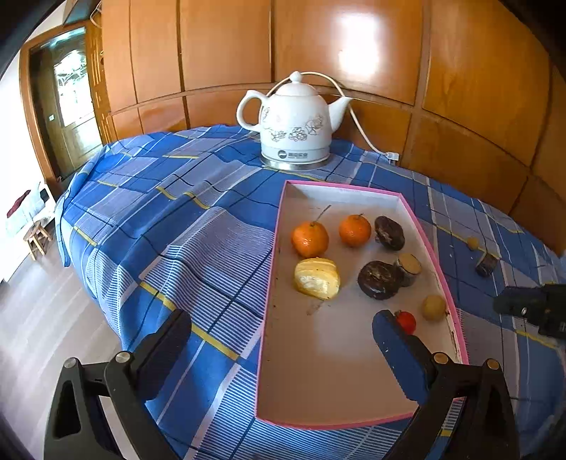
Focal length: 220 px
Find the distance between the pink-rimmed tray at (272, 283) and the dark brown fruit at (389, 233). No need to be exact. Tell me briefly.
Close to 152 millimeters.

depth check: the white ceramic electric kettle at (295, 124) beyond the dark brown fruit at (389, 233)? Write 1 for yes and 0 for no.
1

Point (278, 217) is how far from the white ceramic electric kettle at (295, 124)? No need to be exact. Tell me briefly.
Looks like 215 millimeters.

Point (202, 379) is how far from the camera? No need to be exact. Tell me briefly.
It's 161 millimeters away.

